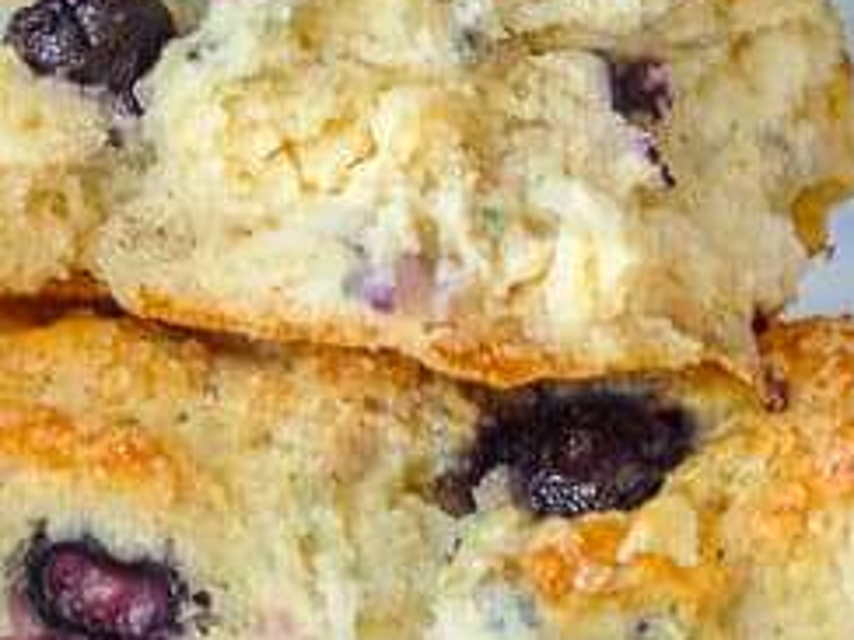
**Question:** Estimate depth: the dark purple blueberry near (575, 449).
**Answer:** 0.308 m

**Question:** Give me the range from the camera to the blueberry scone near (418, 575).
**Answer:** 0.308 m

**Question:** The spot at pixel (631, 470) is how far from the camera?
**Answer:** 0.308 m

